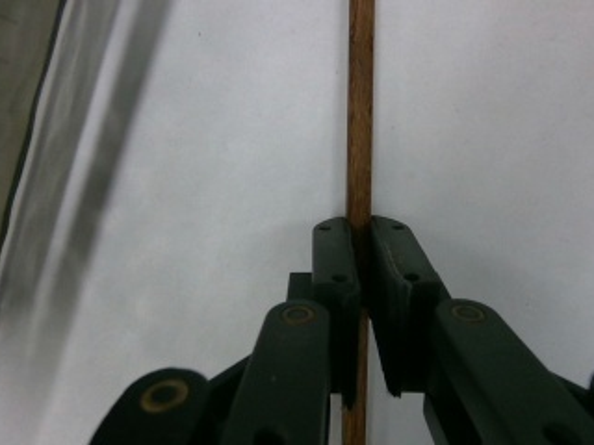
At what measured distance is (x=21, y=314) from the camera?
121 millimetres

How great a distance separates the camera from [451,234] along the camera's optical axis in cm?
10.6

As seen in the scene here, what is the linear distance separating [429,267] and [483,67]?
58 mm

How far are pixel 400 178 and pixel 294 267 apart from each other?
37 millimetres

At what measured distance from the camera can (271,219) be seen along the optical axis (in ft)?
0.360

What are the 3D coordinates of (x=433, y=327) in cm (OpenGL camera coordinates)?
(2.3, -1.7, -6.5)

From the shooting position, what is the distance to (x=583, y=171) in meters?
0.100

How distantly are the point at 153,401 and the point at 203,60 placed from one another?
0.082 meters

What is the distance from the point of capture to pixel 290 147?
105 mm

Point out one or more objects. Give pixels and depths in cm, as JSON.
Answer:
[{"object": "chopstick", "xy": [359, 112], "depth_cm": 10.1}]

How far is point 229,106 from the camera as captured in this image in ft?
0.344

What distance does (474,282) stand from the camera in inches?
4.24

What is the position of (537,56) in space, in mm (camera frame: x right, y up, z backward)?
(60, 41, -95)

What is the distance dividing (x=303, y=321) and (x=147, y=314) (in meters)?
0.069

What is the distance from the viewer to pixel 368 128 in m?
0.102
